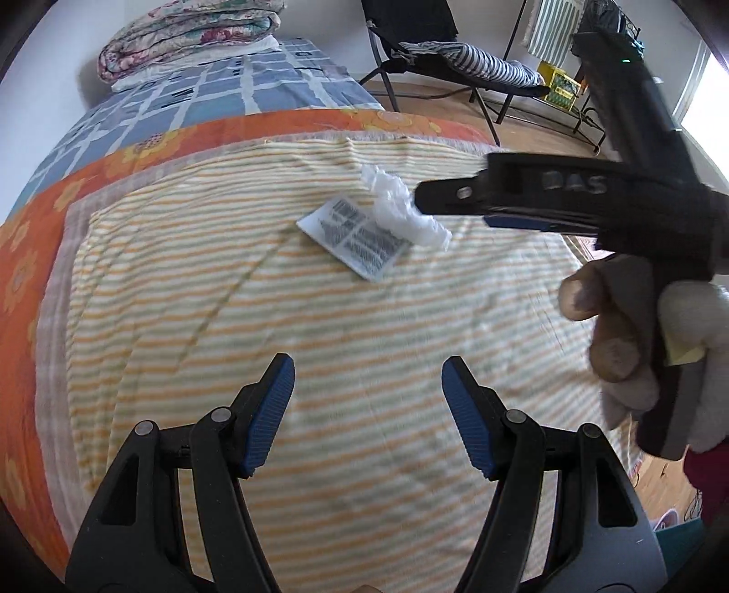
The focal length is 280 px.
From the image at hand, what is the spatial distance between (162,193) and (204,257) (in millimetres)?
106

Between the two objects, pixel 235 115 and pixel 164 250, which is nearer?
pixel 164 250

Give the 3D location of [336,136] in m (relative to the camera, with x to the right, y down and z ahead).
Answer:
(-0.034, -0.177, 0.293)

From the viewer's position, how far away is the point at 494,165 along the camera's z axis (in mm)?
84

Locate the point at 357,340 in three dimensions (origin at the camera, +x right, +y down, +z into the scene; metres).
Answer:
(-0.005, 0.033, 0.179)

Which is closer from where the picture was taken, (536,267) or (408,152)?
(536,267)

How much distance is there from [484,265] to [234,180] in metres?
0.245

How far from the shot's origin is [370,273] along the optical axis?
20.5cm

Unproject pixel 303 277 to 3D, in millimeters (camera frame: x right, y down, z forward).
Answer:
(-44, -8, 195)

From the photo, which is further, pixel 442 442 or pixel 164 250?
pixel 164 250

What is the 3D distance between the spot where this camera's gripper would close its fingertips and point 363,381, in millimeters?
41

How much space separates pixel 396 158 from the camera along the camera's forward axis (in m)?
0.299

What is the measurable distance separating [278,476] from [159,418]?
0.270 feet

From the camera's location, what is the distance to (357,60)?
49.08 inches

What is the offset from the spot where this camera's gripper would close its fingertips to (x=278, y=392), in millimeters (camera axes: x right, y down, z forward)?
(-32, 4, -36)

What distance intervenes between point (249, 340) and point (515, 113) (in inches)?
85.82

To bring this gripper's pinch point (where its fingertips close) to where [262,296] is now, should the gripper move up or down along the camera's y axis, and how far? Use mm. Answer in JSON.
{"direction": "up", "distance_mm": 29}

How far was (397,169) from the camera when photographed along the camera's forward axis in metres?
0.285

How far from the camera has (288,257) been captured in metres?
0.201

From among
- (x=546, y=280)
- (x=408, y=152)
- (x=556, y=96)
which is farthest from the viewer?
(x=556, y=96)

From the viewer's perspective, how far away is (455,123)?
0.472 m

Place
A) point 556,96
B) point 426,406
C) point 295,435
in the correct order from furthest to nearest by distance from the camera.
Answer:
1. point 556,96
2. point 426,406
3. point 295,435

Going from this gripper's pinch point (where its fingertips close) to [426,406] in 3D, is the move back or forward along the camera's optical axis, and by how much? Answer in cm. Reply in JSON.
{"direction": "forward", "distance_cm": 3.3}

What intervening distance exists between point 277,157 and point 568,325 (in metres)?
0.341

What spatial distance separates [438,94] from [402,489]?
187.5cm

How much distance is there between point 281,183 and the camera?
241 millimetres

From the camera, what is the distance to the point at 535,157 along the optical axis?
3.04 inches
